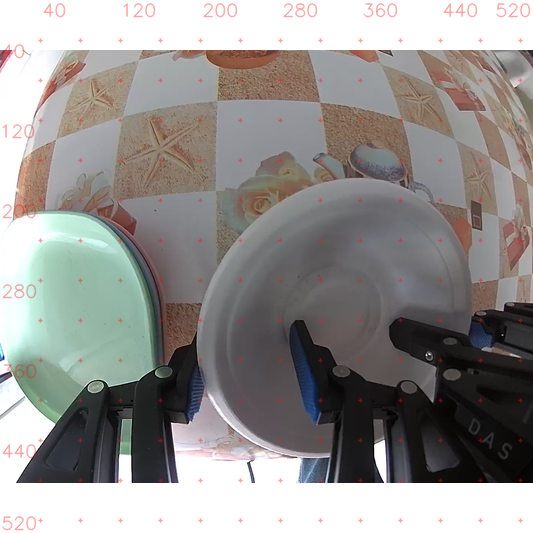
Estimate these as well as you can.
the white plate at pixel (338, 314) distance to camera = 12.2 cm
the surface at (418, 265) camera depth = 10.6 cm
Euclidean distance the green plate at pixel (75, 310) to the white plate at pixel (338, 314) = 17.5 cm
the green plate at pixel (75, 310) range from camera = 12.5 cm
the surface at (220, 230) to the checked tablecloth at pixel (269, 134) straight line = 6.9 cm
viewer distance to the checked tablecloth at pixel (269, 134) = 13.3 cm
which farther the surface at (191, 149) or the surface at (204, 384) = the surface at (191, 149)
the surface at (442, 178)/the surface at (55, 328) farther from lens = the surface at (442, 178)
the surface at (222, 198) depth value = 13.3 cm
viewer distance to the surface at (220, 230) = 13.4 cm
